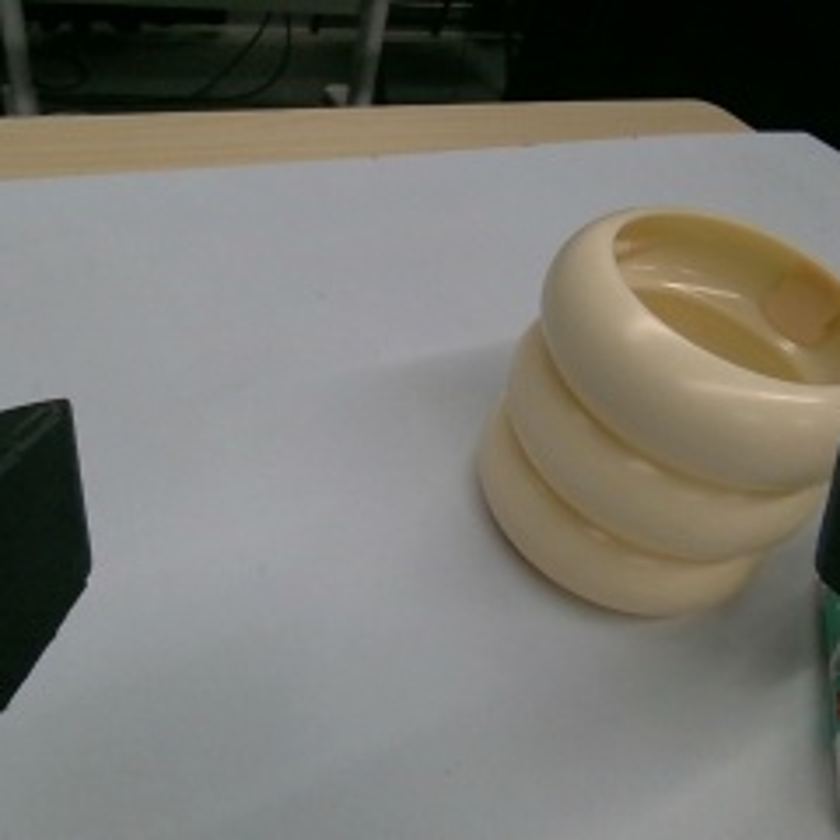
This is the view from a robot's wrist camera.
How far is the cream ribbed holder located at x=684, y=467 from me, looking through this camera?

I'd estimate 0.195 m.

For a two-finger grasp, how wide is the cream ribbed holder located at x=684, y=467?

That'd be about 0.093 m.

